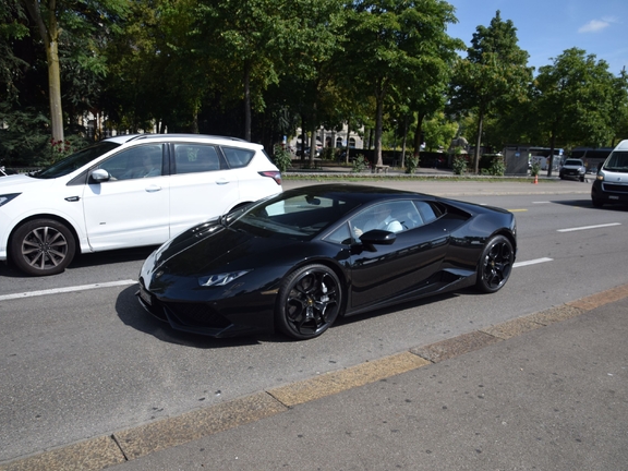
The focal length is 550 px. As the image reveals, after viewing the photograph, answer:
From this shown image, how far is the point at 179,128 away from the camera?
41512mm

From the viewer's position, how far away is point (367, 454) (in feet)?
10.0

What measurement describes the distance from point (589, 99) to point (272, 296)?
1653 inches

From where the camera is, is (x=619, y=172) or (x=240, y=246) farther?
(x=619, y=172)

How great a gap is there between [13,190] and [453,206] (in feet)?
16.4

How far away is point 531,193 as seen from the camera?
2382 cm

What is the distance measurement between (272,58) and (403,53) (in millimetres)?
7779

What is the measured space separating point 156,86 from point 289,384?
31351 mm

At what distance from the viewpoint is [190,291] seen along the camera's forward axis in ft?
14.3

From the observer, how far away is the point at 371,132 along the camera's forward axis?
64.2 m

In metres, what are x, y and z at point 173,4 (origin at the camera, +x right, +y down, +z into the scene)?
(-7.72, -12.70, 30.50)

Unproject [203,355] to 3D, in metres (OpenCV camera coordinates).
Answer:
(-0.87, 0.95, 4.35)

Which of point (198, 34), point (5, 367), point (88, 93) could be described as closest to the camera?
point (5, 367)

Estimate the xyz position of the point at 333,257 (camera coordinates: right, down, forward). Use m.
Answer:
(0.16, 0.19, 4.75)

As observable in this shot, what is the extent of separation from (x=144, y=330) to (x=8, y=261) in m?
2.66

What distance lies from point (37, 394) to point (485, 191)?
20955 millimetres

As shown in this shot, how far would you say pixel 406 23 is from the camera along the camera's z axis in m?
29.1

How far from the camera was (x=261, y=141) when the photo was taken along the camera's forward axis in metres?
44.5

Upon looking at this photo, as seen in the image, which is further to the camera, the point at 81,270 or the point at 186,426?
the point at 81,270

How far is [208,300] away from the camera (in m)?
4.27

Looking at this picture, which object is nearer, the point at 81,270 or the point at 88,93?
the point at 81,270

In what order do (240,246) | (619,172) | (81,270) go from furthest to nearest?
(619,172) → (81,270) → (240,246)

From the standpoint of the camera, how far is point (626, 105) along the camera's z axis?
4561 centimetres
